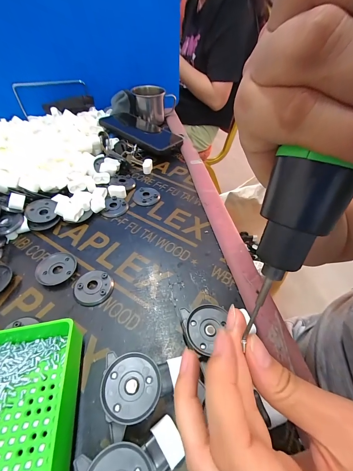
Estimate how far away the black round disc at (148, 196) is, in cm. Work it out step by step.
Edge pixels: (132, 196), (160, 196)
True size ≈ 4.4 cm
Size in the image = 160 − 132 = 28 px
Focal length ≈ 220 px
Depth = focal length × true size ÷ size in the image = 220 × 4.4 ÷ 28 = 34.6 cm
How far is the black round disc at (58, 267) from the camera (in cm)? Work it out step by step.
Edge pixels: (35, 269), (76, 269)
True size ≈ 4.7 cm
Size in the image = 76 − 35 = 41 px
Depth = focal length × true size ÷ size in the image = 220 × 4.7 ÷ 41 = 25.2 cm
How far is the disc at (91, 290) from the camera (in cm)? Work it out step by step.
Edge pixels: (73, 287), (113, 287)
True size ≈ 4.4 cm
Size in the image = 113 − 73 = 40 px
Depth = focal length × true size ÷ size in the image = 220 × 4.4 ÷ 40 = 24.2 cm
